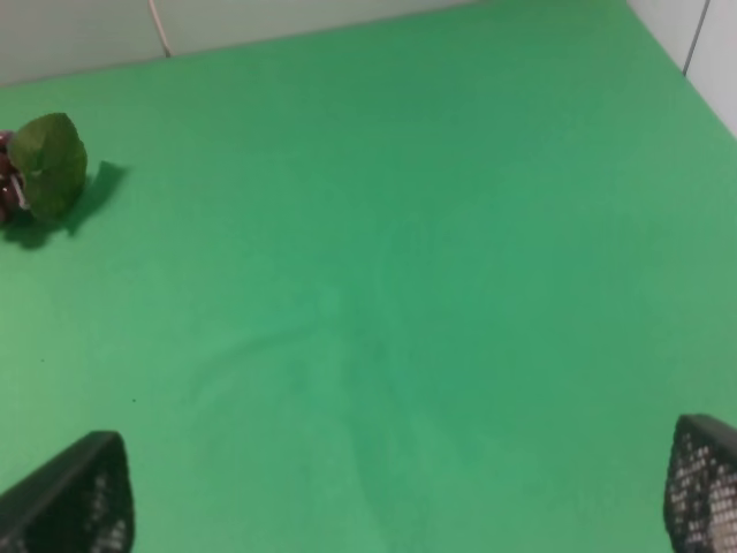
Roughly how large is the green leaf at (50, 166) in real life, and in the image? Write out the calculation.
True span ≈ 6.9 cm
Edges: (38, 118), (63, 215)
Span in the image = sqrt((63 - 38)^2 + (215 - 118)^2) = 100 px
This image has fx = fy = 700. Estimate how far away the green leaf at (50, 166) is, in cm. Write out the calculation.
Distance from the camera = focal length * true span / span in the image = 700 * 6.9 / 100 = 48.3 cm
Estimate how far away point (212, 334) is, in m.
0.45
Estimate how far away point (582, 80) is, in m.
0.58
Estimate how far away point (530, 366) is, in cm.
41.6
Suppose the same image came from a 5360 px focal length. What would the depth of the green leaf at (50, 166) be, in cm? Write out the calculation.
Distance from the camera = focal length * true span / span in the image = 5360 * 6.9 / 100 = 369.8 cm
